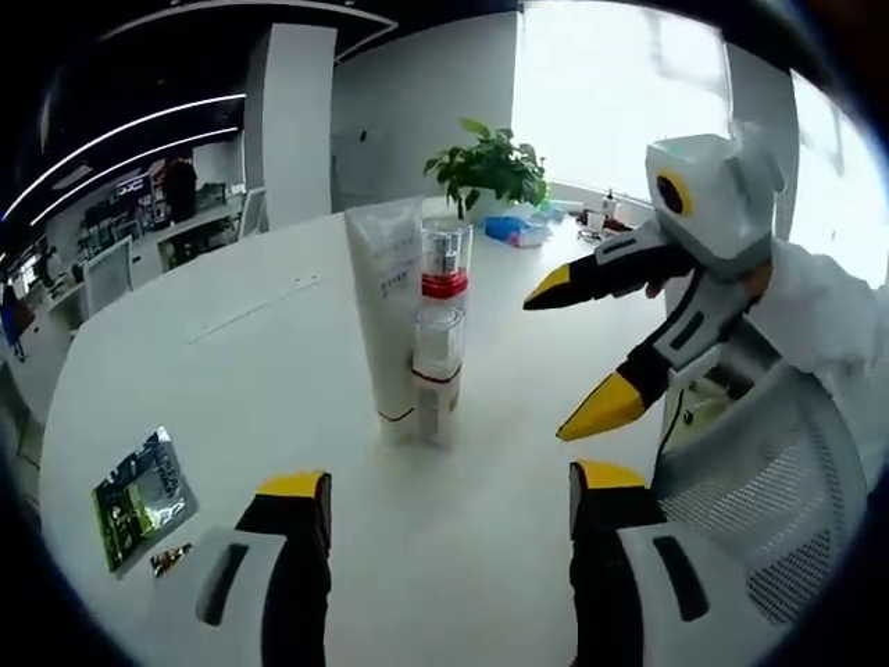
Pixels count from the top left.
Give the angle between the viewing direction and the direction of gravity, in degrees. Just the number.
56

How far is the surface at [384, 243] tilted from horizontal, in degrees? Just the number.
82

